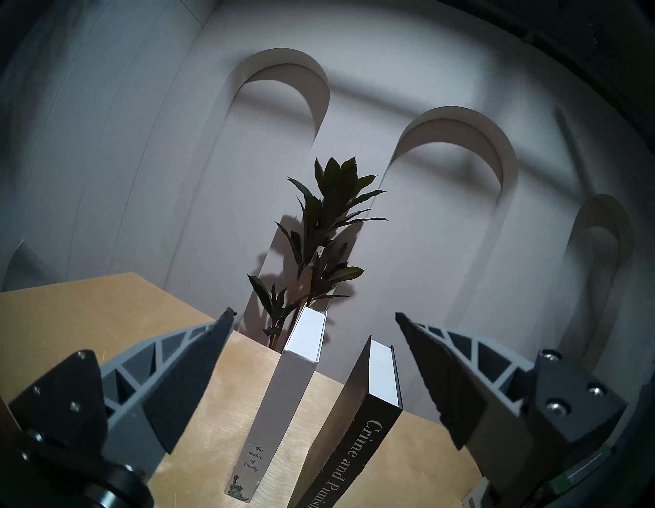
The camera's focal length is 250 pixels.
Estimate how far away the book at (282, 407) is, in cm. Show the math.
Actual size ≈ 3.9 cm
Endpoints: (262, 399), (295, 412)
Size in pixels = sqrt((295 - 262)^2 + (412 - 399)^2) = 35 px
Depth = focal length * actual size / size in pixels = 250 * 3.9 / 35 = 27.9 cm
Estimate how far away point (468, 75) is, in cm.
139.0
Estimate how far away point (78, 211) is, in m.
1.35
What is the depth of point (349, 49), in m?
1.48
